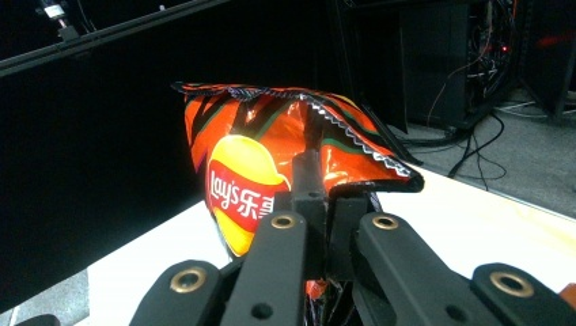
* **the spot at (393, 120) camera distance (meters):** 1.54
* **the chip bag seen at (245, 184) camera distance (meters):** 0.14
* **the spot at (317, 16) camera distance (meters):** 1.37
* **the spot at (110, 216) camera distance (meters):** 1.21
